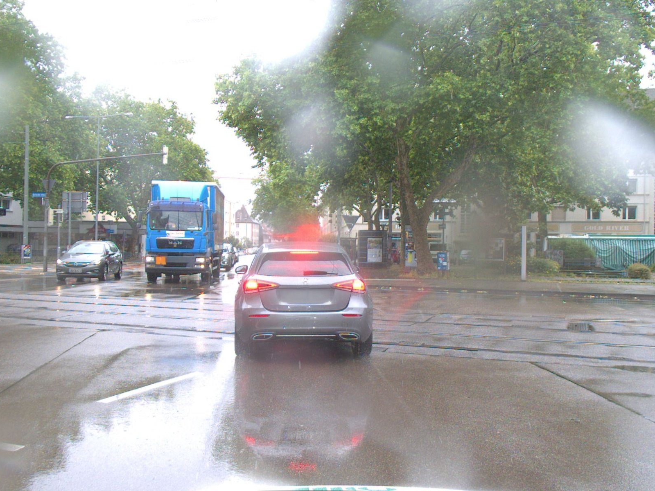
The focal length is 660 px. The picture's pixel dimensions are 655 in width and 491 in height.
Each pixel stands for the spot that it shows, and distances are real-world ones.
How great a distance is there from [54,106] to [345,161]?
23838 millimetres

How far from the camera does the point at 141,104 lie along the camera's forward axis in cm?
7288

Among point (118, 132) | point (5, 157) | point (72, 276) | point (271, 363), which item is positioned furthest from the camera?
point (118, 132)

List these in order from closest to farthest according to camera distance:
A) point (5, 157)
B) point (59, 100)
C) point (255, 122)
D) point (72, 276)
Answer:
1. point (72, 276)
2. point (255, 122)
3. point (5, 157)
4. point (59, 100)

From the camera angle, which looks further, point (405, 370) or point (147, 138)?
point (147, 138)

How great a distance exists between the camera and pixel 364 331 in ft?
25.9

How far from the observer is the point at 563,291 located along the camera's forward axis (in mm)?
25308

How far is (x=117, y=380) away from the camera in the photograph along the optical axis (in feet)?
23.3

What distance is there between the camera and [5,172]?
4641 cm

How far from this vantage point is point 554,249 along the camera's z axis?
4715cm

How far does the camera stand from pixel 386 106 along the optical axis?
2869 centimetres

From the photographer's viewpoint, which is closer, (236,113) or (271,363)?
(271,363)

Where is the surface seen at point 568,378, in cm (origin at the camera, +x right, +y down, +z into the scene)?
(267, 140, 741)

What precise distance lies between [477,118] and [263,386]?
23598mm

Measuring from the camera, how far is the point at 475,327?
38.3ft

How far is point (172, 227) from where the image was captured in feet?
79.8

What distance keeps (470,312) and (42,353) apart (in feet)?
29.9

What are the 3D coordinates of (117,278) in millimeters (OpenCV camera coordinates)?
(-8859, 1324, 27655)

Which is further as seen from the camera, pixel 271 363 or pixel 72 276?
pixel 72 276

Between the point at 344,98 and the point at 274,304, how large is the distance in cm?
2163

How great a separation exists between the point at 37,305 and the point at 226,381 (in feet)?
29.8

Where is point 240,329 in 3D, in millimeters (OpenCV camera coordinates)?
(-1020, 945, 7768)

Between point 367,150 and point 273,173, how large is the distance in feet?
51.3
